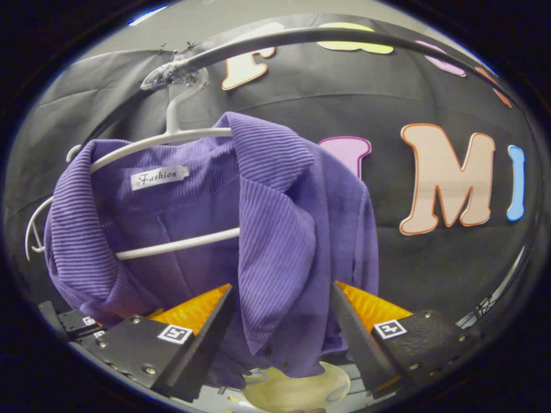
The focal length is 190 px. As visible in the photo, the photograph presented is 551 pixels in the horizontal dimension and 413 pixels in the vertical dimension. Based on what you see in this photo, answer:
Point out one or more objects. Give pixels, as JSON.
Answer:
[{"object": "white hanger", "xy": [169, 136]}]

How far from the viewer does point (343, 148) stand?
37.9 centimetres

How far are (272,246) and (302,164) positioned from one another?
74 millimetres

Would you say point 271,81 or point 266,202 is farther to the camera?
point 271,81

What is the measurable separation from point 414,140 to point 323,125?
0.718ft

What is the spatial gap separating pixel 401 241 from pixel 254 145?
44.4 cm

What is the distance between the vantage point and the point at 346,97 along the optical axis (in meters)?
0.35

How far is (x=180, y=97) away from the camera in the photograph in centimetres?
10.7

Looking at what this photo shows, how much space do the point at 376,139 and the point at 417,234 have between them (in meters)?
0.29

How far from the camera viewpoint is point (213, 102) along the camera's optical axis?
1.558 ft

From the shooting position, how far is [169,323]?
0.07 metres

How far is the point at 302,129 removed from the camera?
413 mm

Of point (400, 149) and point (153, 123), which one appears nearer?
point (400, 149)

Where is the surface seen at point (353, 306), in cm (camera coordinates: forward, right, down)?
(9.4, 5.0, 7.3)

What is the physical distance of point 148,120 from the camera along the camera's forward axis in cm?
41.7

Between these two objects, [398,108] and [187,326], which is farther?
[398,108]

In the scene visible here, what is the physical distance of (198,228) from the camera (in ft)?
0.49

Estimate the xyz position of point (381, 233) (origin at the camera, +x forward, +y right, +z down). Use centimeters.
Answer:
(39.4, 26.2, 7.4)
